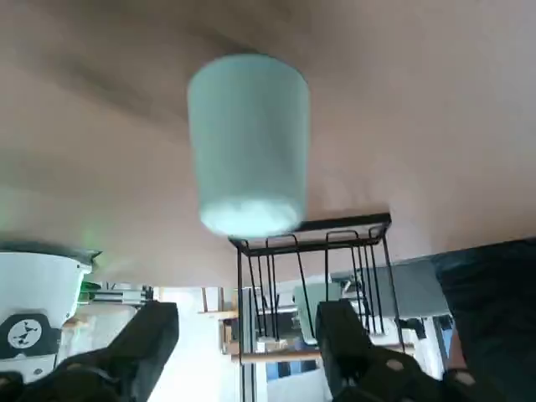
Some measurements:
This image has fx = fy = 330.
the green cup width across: 6.4 cm
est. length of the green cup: 9.8 cm
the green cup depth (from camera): 15.9 cm
